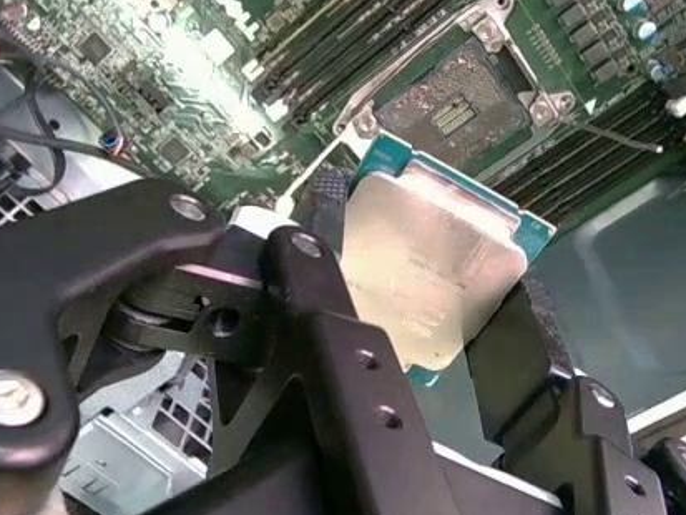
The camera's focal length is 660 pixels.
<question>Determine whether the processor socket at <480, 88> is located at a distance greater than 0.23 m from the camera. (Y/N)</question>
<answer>Y.</answer>
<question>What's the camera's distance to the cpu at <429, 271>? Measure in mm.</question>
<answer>145 mm.</answer>
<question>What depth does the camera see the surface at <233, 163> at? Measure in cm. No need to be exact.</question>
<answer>35 cm.</answer>
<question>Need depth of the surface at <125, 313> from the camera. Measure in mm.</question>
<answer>100 mm.</answer>
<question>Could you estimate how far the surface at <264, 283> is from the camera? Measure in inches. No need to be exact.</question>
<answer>4 in.</answer>
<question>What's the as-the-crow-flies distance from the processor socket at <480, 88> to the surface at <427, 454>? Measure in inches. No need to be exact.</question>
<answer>11 in.</answer>
